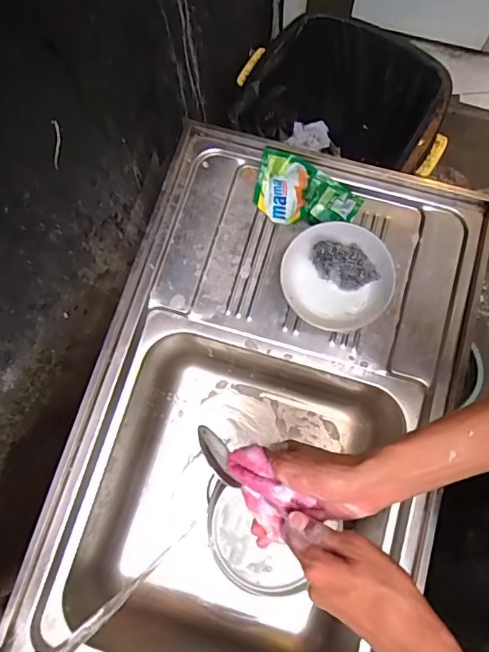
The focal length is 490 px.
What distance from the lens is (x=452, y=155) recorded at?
146.6cm

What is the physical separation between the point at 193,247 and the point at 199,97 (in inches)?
14.02

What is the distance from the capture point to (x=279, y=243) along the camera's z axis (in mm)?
703

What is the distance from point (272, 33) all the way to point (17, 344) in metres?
0.999

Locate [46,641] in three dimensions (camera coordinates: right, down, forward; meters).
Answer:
(-0.241, 0.385, 0.593)

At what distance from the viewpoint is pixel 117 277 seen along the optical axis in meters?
0.759

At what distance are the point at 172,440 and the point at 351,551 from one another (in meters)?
0.484

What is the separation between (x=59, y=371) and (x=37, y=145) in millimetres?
318

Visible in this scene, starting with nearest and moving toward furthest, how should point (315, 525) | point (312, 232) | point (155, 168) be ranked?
1. point (315, 525)
2. point (312, 232)
3. point (155, 168)

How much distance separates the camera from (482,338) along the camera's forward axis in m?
1.386

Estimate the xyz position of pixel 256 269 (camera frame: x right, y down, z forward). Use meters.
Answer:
(0.017, -0.082, 0.701)

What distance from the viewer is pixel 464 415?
1.283ft

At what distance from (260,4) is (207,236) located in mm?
675

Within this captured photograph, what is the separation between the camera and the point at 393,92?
1.086m

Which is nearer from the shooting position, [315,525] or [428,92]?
[315,525]

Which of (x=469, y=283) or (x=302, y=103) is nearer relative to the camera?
(x=469, y=283)

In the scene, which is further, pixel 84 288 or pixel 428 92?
pixel 428 92

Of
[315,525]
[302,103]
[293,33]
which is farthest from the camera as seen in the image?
[302,103]

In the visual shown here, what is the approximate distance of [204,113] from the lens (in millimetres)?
930

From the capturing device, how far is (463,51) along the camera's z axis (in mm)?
1516

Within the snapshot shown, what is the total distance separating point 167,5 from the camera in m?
0.653

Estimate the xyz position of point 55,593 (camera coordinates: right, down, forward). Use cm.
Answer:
(-24.0, 33.9, 61.4)

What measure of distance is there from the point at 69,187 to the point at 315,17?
71.6cm
